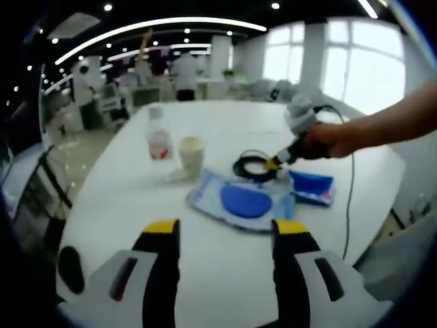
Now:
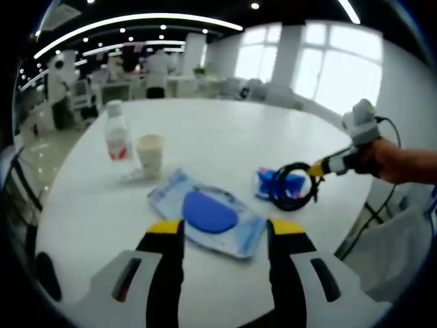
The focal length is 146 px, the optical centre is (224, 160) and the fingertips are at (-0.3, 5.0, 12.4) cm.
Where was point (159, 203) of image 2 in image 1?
[199, 201]
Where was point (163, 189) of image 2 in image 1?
[200, 189]
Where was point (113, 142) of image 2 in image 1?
[155, 143]
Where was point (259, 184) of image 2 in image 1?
[292, 182]
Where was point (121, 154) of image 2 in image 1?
[163, 155]
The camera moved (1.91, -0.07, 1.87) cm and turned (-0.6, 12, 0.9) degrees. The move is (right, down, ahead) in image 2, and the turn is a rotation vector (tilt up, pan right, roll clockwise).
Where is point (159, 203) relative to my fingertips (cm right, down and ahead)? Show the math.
Same point in image 1: (199, 201)
Lens distortion: too large to triangulate
Depth by eye: about 24.0 cm
Right of the camera: about -11.8 cm
Down from the camera: about 7.7 cm
From the fingertips = (right, down, depth) - fingertips = (-11.8, 7.7, 24.0) - (-0.3, 5.0, 12.4) = (-11.5, 2.7, 11.6) cm
Between the fingers? no
